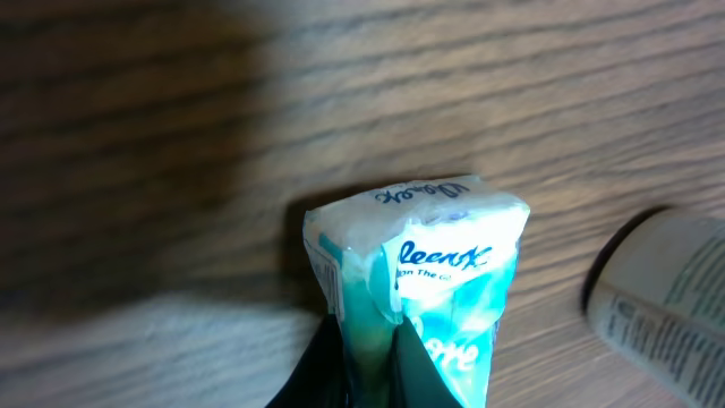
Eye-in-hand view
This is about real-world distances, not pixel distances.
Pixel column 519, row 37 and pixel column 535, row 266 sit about 3.2 in from each other.
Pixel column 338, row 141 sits 3.3 in from the camera.
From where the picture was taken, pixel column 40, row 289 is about 2.8 in away.
